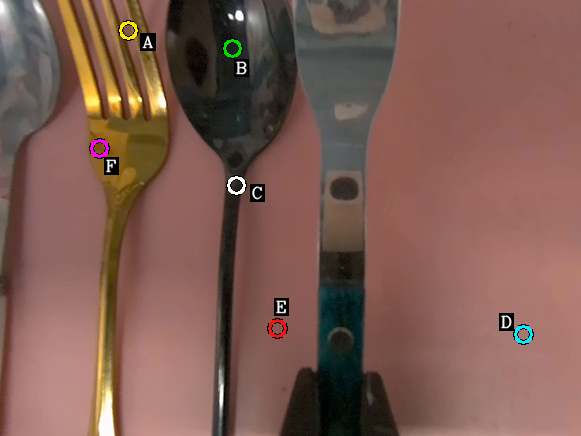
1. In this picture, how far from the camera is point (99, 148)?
4.9 in.
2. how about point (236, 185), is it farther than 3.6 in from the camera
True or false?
True.
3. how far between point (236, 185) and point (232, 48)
1.5 in.
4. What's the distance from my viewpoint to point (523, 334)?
4.2 in.
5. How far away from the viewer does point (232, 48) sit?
4.0 in.
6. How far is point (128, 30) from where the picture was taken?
4.6 in.
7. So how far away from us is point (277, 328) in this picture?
4.7 in.
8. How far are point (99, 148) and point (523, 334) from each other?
5.7 in.
